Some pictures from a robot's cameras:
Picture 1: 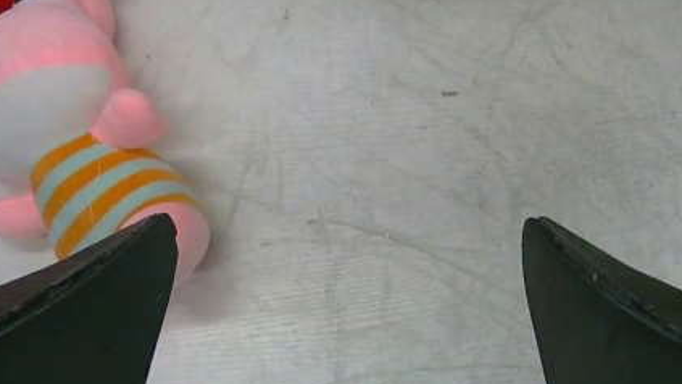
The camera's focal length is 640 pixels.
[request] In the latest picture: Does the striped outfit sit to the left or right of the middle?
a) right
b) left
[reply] b) left
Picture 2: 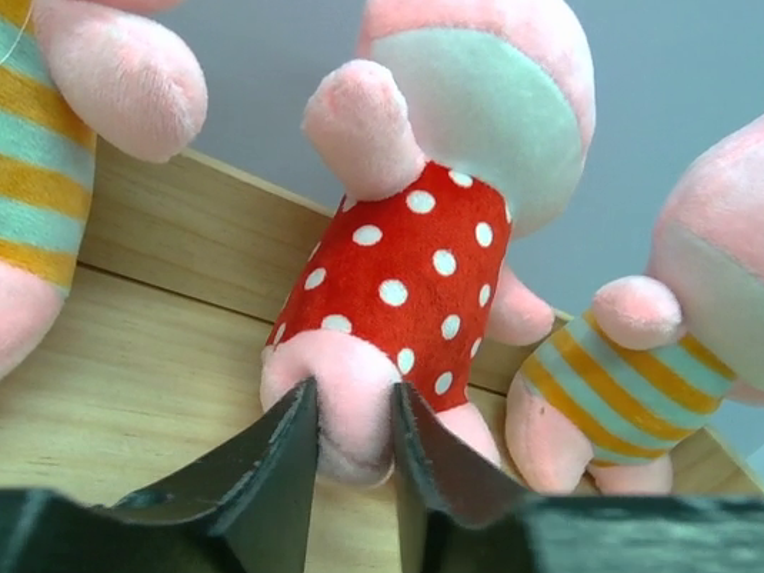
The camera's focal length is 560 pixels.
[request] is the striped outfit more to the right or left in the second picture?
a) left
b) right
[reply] b) right
